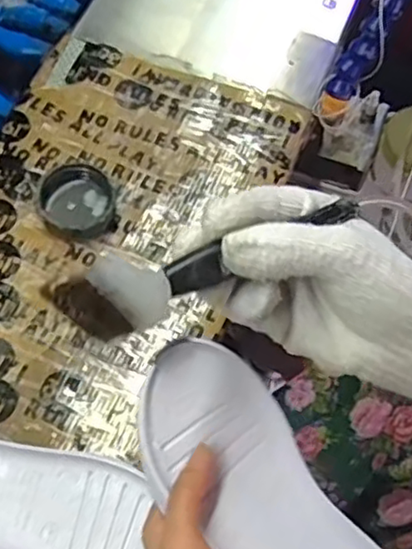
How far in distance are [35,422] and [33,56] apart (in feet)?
1.226

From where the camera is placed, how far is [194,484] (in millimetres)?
356

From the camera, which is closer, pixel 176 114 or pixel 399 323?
pixel 399 323

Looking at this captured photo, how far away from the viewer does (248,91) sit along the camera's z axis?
606 mm

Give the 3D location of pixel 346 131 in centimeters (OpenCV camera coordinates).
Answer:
(14.4, -14.6, 66.9)

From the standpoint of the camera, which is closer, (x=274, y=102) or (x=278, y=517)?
(x=278, y=517)

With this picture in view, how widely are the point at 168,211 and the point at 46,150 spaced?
0.391ft

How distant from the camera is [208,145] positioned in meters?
0.577

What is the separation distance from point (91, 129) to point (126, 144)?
34mm

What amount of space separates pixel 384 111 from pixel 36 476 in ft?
1.588

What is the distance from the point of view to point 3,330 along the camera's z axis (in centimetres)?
49.8

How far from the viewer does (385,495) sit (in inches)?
21.99

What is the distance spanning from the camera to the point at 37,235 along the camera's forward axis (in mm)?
532

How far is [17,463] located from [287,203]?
0.255m

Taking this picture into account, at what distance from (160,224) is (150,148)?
0.075 metres

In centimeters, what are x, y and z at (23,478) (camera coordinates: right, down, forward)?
(-12.2, 13.7, 44.0)

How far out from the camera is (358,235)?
31.5 cm

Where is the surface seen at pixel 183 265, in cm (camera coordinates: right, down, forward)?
(-1.0, -0.4, 29.8)

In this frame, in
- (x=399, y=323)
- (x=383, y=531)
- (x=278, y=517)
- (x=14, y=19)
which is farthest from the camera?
(x=14, y=19)

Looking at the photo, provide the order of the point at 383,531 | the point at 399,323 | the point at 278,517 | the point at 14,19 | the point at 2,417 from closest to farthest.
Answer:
the point at 399,323 → the point at 278,517 → the point at 2,417 → the point at 383,531 → the point at 14,19

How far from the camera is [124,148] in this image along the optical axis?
1.885 ft

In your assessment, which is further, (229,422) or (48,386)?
(48,386)

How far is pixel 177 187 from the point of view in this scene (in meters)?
0.559
